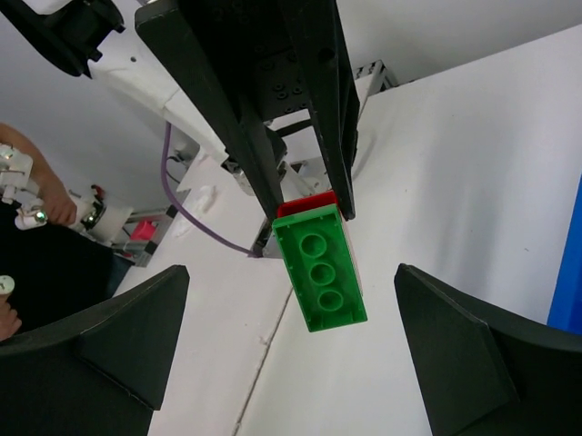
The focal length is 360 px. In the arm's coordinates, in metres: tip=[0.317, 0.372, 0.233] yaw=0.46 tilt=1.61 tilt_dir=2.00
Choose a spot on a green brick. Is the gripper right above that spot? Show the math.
Green brick: at (312, 241)
Where the gripper would land: (358, 326)
Error right in the picture ≈ 0.004 m
Error up in the picture ≈ 0.026 m
Picture right, in the arm's axes = (cos(yaw), sin(yaw)) = (cos(0.46), sin(0.46)) = (0.896, 0.444)
Picture up, in the arm's axes = (-sin(yaw), cos(yaw)) = (-0.444, 0.896)
Move = error right · picture right + error up · picture up = 0.004 · (0.896, 0.444) + 0.026 · (-0.444, 0.896) = (-0.008, 0.025) m
Goal = tip + move = (0.317, 0.372) + (-0.008, 0.025) = (0.309, 0.397) m
Length of the move = √((-0.008)² + 0.025²) = 0.026 m
Lined up (within 0.02 m)? 0.026 ≥ 0.02, so no
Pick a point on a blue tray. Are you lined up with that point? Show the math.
Blue tray: at (565, 317)
Where the gripper would land: (358, 326)
Error right in the picture ≈ 0.091 m
Error up in the picture ≈ 0.019 m
Picture right, in the arm's axes = (cos(yaw), sin(yaw)) = (cos(0.46), sin(0.46)) = (0.896, 0.444)
Picture up, in the arm's axes = (-sin(yaw), cos(yaw)) = (-0.444, 0.896)
Move = error right · picture right + error up · picture up = 0.091 · (0.896, 0.444) + 0.019 · (-0.444, 0.896) = (0.073, 0.057) m
Goal = tip + move = (0.317, 0.372) + (0.073, 0.057) = (0.390, 0.429) m
Length of the move = √(0.073² + 0.057²) = 0.093 m
Lined up (within 0.02 m)? 0.093 ≥ 0.02, so no
